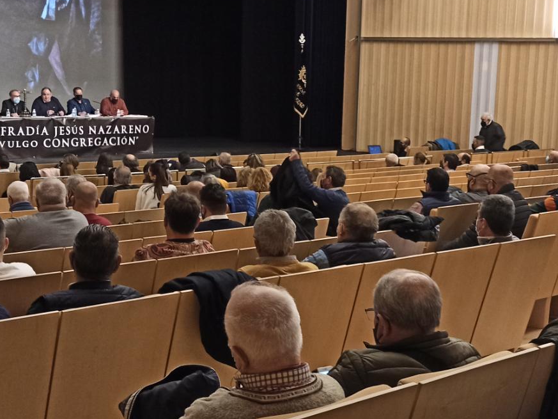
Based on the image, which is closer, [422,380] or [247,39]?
[422,380]

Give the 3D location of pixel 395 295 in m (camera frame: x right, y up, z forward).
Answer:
(0.31, -0.23, 2.26)

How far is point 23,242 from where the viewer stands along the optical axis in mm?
4109

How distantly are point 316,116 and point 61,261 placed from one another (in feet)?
39.4

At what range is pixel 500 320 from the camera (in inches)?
161

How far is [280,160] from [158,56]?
6898 millimetres

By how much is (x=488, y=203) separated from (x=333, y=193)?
4.97 ft

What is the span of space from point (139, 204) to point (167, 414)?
13.7 feet

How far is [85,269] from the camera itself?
9.19 feet

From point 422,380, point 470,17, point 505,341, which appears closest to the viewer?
point 422,380

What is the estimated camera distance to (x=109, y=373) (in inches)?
108

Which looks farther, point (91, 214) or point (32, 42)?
point (32, 42)

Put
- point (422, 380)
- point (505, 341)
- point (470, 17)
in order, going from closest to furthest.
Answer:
1. point (422, 380)
2. point (505, 341)
3. point (470, 17)

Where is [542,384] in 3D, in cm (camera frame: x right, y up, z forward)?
(69, -46, 226)

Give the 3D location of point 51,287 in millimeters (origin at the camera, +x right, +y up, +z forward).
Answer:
(-838, -288, 3036)

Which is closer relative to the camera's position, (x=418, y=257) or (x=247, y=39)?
(x=418, y=257)

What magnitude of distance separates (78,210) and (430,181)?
2.24 m

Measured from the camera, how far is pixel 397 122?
15.1 meters

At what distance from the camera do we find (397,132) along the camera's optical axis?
49.7 ft

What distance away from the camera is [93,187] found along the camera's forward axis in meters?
4.57

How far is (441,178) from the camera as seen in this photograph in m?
5.39

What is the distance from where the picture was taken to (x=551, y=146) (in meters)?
13.7

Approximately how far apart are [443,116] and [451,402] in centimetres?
1317
